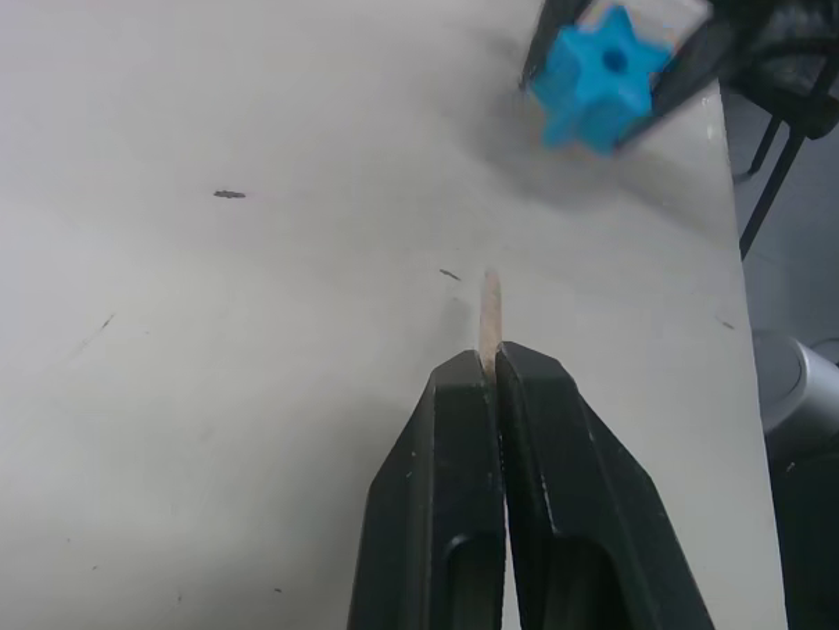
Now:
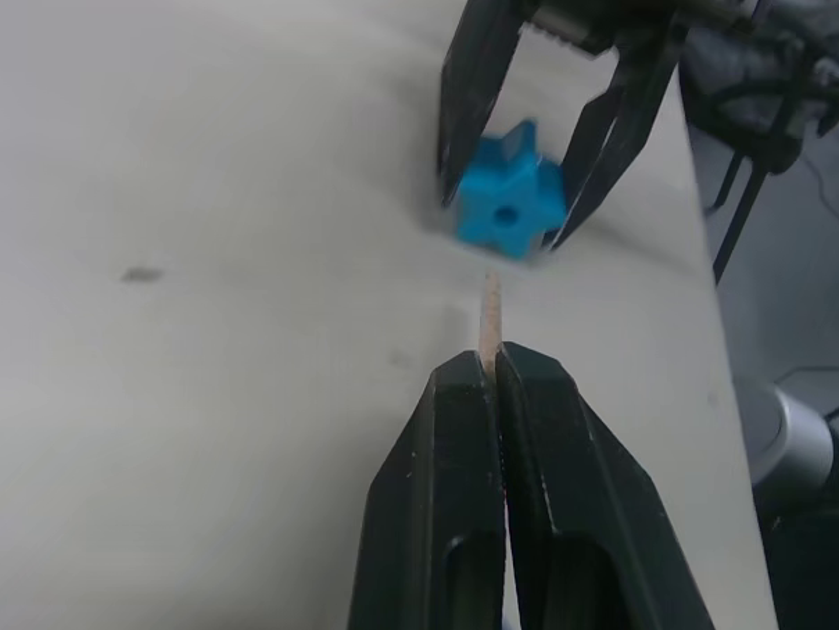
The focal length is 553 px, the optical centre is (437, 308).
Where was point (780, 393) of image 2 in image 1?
[801, 346]
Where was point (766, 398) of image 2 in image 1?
[787, 350]
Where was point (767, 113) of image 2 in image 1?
[809, 73]
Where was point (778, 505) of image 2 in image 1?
[793, 449]
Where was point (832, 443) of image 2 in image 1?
out of view
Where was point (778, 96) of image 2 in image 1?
[822, 56]
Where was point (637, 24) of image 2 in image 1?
out of view
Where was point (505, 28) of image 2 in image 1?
out of view
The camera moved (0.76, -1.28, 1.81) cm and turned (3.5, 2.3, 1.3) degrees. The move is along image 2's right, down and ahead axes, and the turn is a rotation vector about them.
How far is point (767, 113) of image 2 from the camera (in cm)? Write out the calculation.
Match in image 1: (809, 73)
Lens distortion: small
Corrected for the turn = (809, 73) rotated by (-3.5, -2.3, -1.3) degrees = (765, 110)
Disparity in y = 110 − 113 = -3 px, too small to triangulate
Depth ≈ 97.1 cm
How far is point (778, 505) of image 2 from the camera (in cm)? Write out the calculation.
Match in image 1: (793, 449)
Lens distortion: too large to triangulate
Depth ≈ 30.7 cm
